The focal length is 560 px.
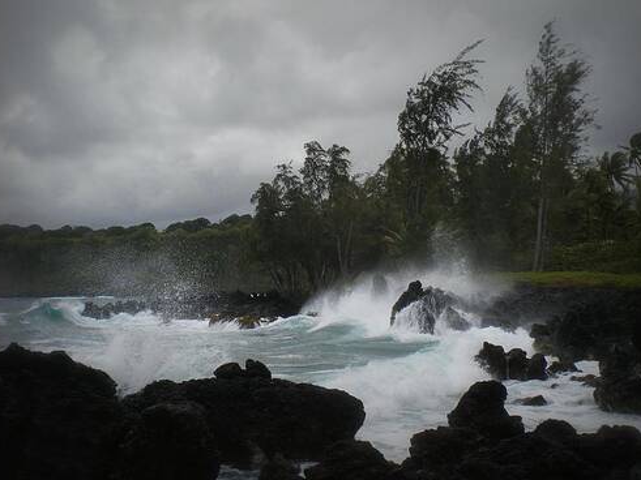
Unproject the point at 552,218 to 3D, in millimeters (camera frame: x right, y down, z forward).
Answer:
(14238, -1319, 34211)

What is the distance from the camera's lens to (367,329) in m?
25.8

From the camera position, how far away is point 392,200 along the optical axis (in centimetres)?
4141

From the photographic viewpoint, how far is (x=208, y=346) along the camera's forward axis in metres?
21.5

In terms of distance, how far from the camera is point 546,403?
423 inches

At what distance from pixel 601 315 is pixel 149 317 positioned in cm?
3401

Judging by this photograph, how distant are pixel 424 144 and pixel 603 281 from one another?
1667 centimetres

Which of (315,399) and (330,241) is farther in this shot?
(330,241)

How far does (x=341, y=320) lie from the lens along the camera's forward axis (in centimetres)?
3082

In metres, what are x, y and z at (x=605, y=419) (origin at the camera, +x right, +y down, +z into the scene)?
(4.89, 3.08, 9.59)

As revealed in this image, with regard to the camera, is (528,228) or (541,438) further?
(528,228)

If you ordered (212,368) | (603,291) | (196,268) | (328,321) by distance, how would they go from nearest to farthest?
(212,368) < (603,291) < (328,321) < (196,268)

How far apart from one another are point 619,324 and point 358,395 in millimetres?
10116

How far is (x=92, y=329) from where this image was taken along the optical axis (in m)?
29.1

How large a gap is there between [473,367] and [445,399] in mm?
2636

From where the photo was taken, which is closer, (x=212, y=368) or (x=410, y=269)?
(x=212, y=368)

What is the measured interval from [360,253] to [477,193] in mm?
9836

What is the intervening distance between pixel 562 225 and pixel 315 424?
34214mm

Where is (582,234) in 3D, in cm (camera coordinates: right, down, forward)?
(1995, -45, 4246)

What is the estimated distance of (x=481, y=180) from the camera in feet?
120

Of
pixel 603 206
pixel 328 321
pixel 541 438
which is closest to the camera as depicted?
pixel 541 438

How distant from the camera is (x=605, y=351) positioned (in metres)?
15.9

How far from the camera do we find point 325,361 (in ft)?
52.5
